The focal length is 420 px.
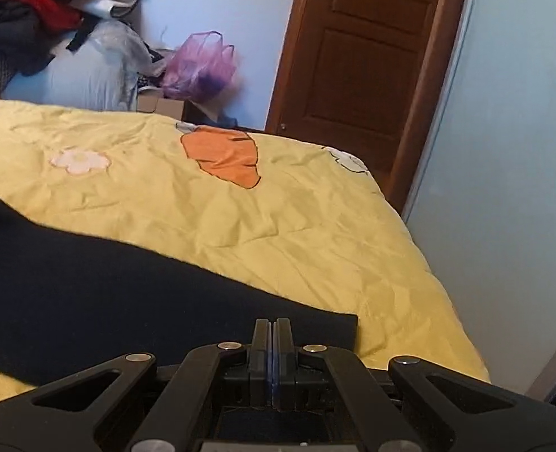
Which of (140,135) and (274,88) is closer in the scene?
(140,135)

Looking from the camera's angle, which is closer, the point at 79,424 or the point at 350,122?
the point at 79,424

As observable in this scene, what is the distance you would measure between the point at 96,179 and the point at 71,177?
0.025 meters

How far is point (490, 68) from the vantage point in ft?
2.756

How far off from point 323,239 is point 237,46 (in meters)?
2.008

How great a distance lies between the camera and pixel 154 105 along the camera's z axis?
1756 millimetres

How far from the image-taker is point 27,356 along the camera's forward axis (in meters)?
0.165

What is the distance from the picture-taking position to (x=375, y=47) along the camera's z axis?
2.073 meters

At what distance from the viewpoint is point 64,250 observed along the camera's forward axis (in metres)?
0.234

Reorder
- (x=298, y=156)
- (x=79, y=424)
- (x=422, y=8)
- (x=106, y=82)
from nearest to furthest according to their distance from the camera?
(x=79, y=424) < (x=298, y=156) < (x=106, y=82) < (x=422, y=8)

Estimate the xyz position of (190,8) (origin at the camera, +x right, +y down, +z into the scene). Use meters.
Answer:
(-0.456, -1.137, 1.956)

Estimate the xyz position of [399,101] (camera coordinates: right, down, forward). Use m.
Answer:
(0.681, -0.700, 2.227)

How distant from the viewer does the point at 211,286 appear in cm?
23.3

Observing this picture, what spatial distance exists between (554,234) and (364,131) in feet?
5.888

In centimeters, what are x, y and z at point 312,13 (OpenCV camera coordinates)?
(18.1, -109.8, 197.5)

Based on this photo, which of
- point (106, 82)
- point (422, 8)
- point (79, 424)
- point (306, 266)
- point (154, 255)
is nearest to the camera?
point (79, 424)

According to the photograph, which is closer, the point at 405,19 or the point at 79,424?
the point at 79,424

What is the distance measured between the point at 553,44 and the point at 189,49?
5.064 feet

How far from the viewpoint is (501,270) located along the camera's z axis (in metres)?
0.730

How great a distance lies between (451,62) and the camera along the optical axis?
102.1 cm

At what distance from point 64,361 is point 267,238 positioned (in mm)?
180

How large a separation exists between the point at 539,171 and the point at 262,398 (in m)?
0.742

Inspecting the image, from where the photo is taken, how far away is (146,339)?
0.194 metres
